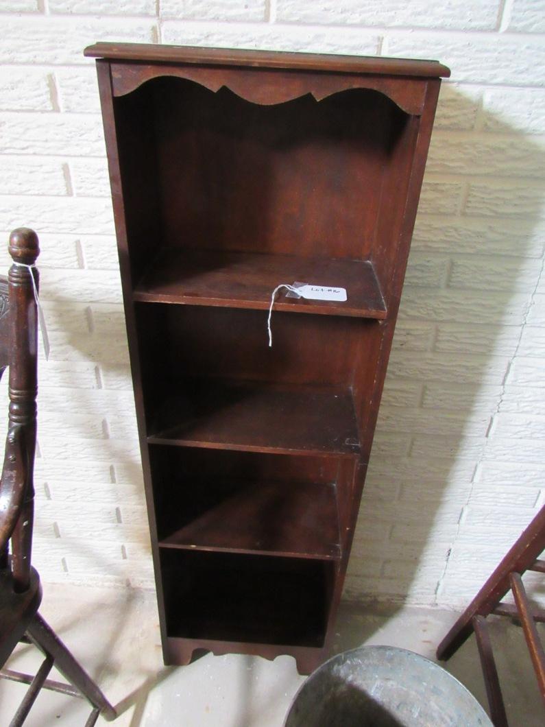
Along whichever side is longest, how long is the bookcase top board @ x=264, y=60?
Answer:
about 458 millimeters
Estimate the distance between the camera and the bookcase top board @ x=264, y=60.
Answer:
about 803 millimeters
